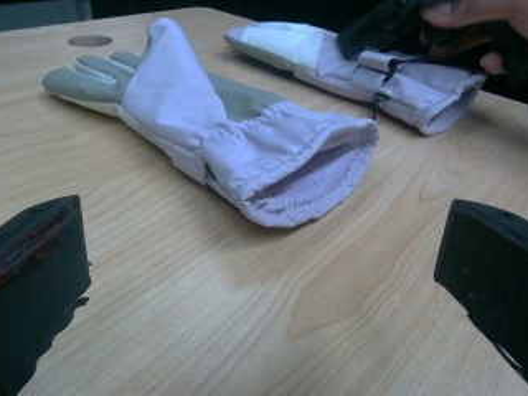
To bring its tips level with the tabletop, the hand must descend 52 millimetres.
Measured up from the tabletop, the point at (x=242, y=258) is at 0 millimetres.
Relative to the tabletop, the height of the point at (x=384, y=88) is 23 millimetres.
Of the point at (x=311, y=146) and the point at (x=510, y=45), the point at (x=311, y=146) is lower.
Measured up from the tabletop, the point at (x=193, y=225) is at 0 millimetres.
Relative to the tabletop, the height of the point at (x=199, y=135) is 31 millimetres.
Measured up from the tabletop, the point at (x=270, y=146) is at 35 millimetres.
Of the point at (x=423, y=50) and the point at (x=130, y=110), the point at (x=130, y=110) is lower.
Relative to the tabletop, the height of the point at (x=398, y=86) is 28 millimetres.
